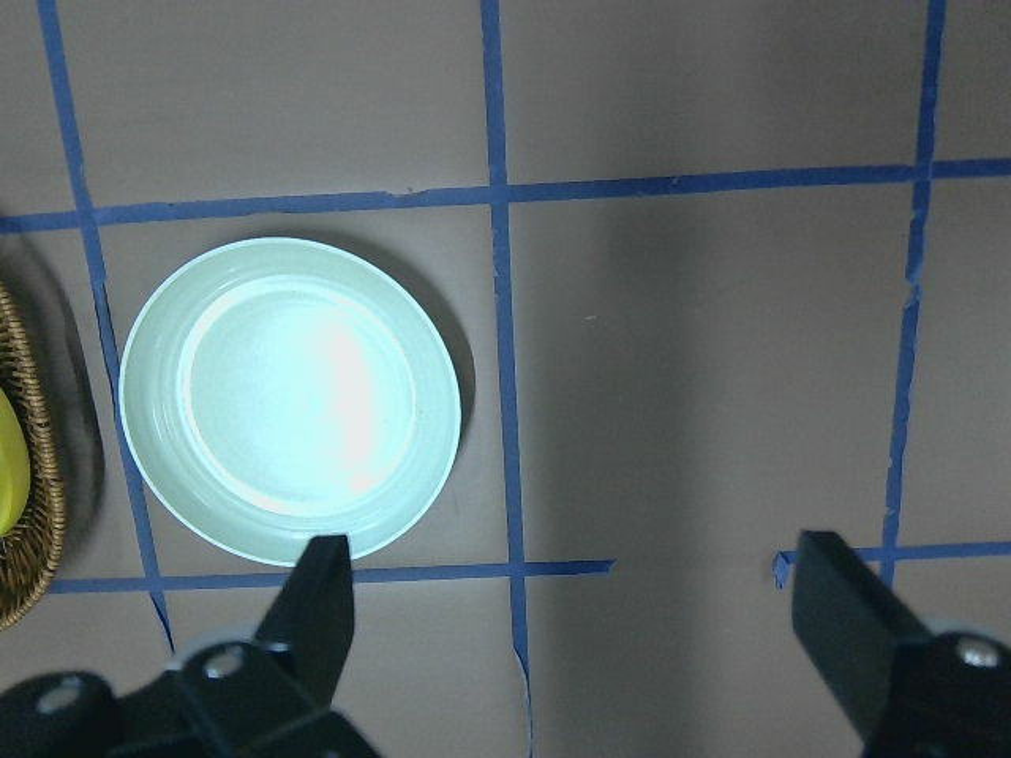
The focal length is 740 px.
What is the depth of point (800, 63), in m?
0.399
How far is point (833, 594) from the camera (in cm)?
12.9
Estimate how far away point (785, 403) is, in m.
0.450
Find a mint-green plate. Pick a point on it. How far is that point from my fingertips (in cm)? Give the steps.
Where the fingertips would meet: at (571, 555), depth ≈ 15.9 cm
Mint-green plate: at (289, 394), depth ≈ 44.5 cm
Forward = object depth - fingertip depth = 44.5 - 15.9 = 28.6 cm
Right of the fingertips ≈ -14.9 cm
Down from the fingertips ≈ -2.8 cm
Total distance = sqrt(forward^2 + right^2 + down^2) = sqrt(28.6^2 + (-14.9)^2 + (-2.8)^2) = 32.4 cm
